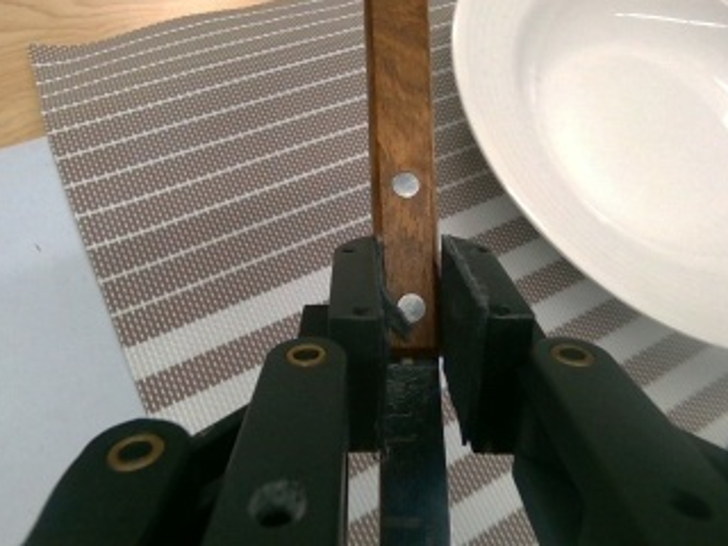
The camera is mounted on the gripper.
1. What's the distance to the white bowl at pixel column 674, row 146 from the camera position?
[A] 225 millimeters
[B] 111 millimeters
A
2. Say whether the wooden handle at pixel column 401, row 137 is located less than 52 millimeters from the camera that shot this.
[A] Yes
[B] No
B
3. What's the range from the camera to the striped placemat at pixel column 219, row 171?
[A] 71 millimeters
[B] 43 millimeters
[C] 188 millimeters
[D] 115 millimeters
C
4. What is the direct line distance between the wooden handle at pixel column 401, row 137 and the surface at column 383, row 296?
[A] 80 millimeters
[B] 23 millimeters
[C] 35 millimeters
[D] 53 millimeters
C
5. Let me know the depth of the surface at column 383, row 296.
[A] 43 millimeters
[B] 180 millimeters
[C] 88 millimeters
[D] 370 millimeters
C
